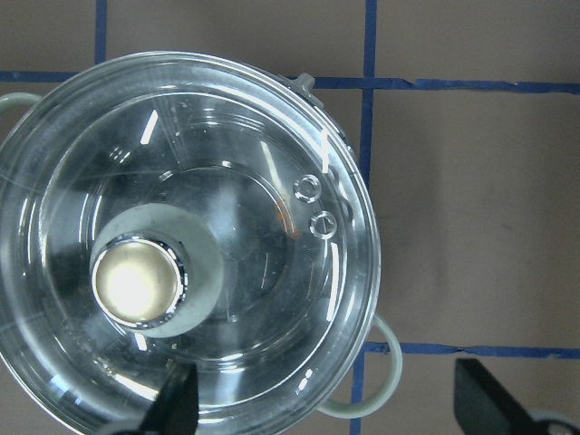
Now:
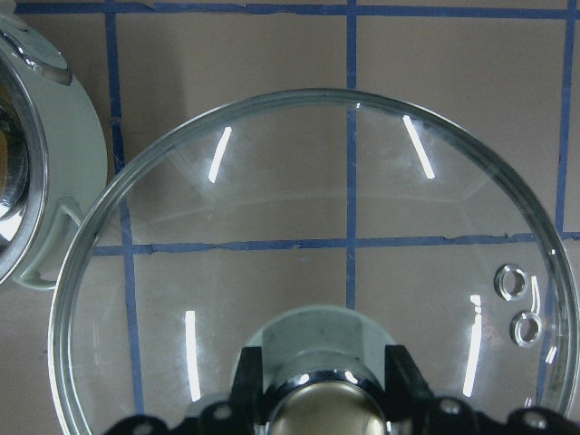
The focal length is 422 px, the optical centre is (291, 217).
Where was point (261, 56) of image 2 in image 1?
[529, 139]
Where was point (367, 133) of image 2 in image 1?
out of view
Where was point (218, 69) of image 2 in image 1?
[480, 152]
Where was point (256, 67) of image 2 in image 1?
[523, 151]
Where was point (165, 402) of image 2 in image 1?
out of view
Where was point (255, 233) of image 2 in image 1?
[505, 337]
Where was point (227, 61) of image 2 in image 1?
[490, 143]
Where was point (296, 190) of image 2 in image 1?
[558, 290]
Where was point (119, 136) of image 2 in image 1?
hidden
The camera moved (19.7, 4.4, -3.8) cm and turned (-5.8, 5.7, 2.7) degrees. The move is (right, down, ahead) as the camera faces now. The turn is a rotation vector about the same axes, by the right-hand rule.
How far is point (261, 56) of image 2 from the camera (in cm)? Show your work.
Same point in image 1: (529, 139)
Lens distortion: small
Corrected for the turn = (529, 139) rotated by (5.8, -5.7, -2.7) degrees = (477, 89)
Disparity in x = 477 − 261 = 216 px
Pixels from centre = 477 − 291 = 186 px
Depth = (focal length × move right − pixels from centre × move ahead) / disparity = (422 × 19.7 − 186 × (-3.8)) / 216 = (8313.4 − (-706.8)) / 216 = 9020.2 / 216 = 41.8 cm
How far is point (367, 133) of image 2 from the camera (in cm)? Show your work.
Same point in image 1: out of view, so can't triangulate
Estimated depth ≈ 43.0 cm
